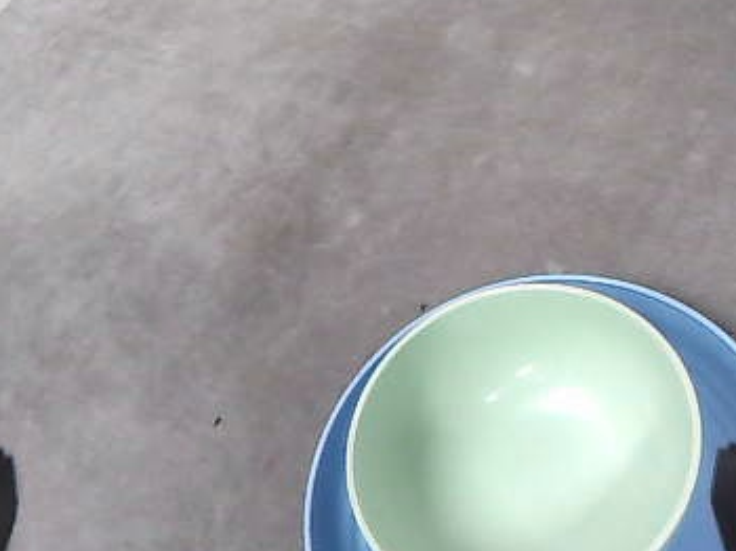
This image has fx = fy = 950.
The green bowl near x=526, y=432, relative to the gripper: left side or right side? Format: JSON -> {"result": "right"}
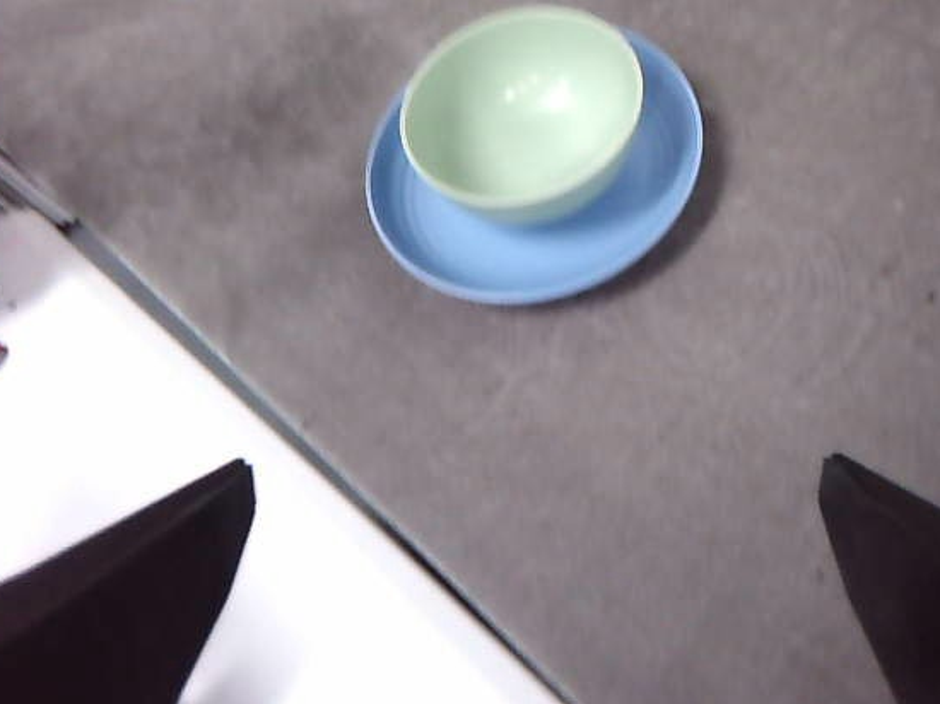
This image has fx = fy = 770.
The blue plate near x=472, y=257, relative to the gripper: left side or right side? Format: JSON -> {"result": "left"}
